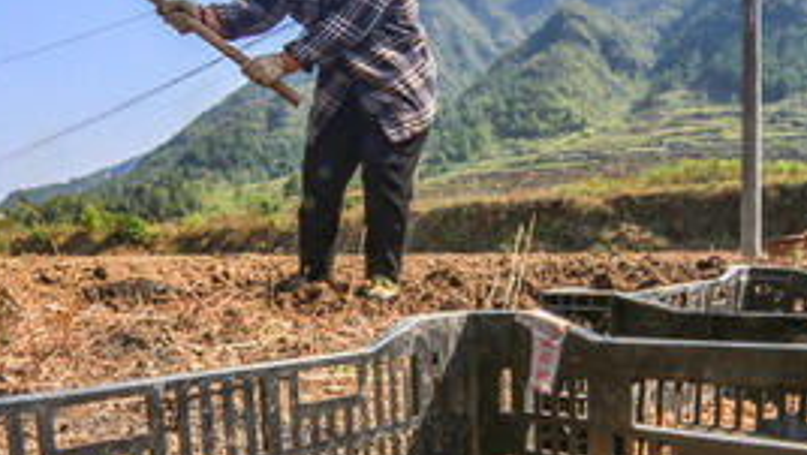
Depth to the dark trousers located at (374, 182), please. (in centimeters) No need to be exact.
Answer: 333 cm
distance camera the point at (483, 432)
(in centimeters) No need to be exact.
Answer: 182 cm
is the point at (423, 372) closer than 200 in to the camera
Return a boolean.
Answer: true
